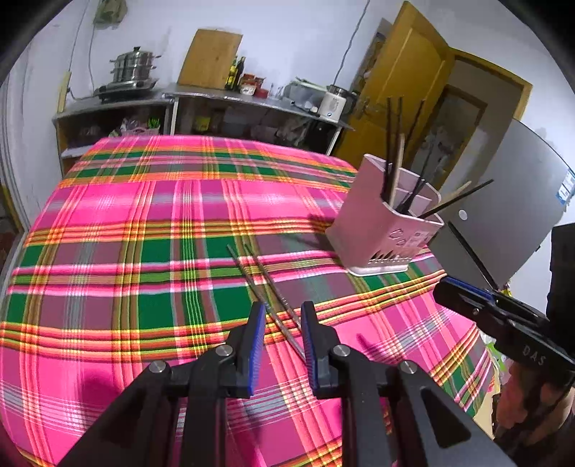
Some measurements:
Q: Range to the spot at (275, 260), in centimeters?
A: about 26.7 cm
Q: Could you estimate how far the spot at (300, 372) is from the camera, in centimeters?
A: about 18.2 cm
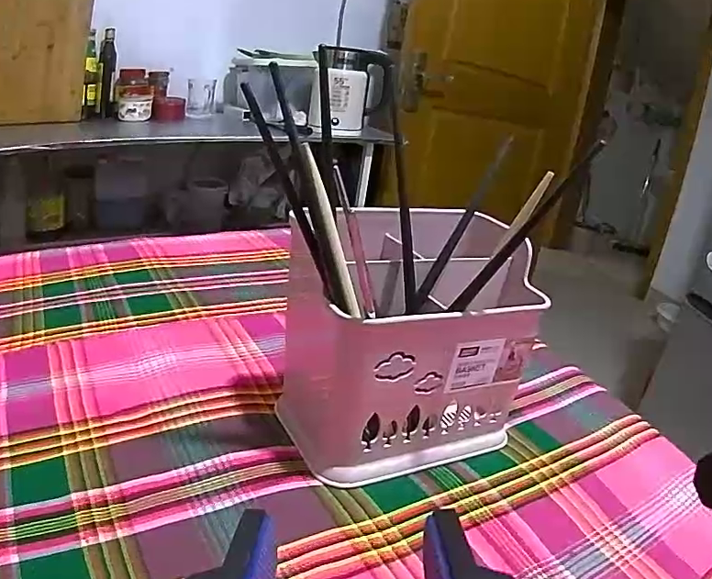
Q: Range to the spot at (294, 358), in centimeters?
A: about 34.5 cm
Q: Could you estimate how far the spot at (180, 304) is from the camera, in centimeters?
A: about 49.5 cm
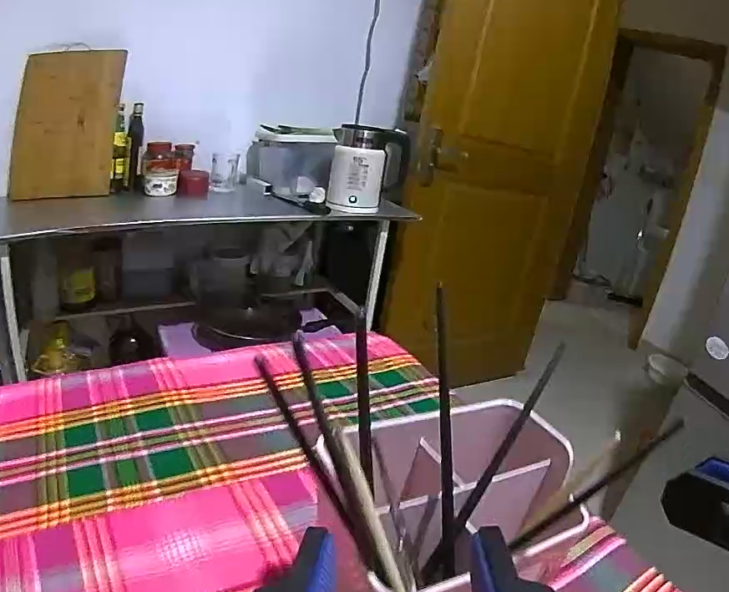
Q: Range to the spot at (154, 442), in centimeters?
A: about 43.4 cm
Q: Could you estimate how far the spot at (149, 204) is from the camera, in centimeters?
A: about 126.3 cm
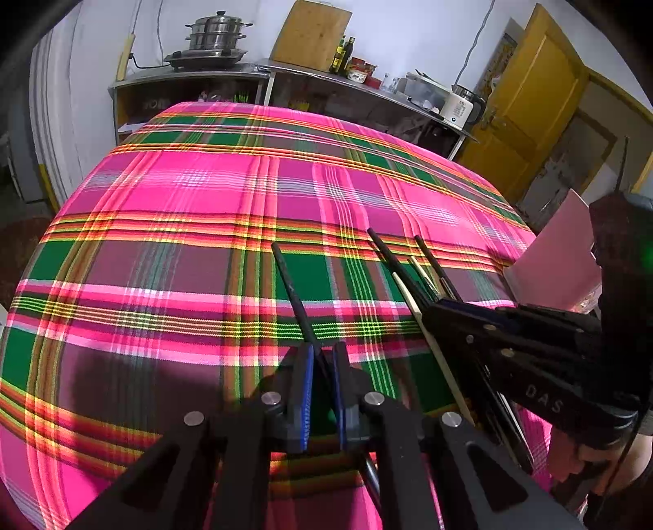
Q: Range to the spot at (246, 362), in centimeters?
A: about 11.6 cm
Q: Could you estimate how far the spot at (285, 313) is from the camera, in centimeters?
A: about 13.8 cm
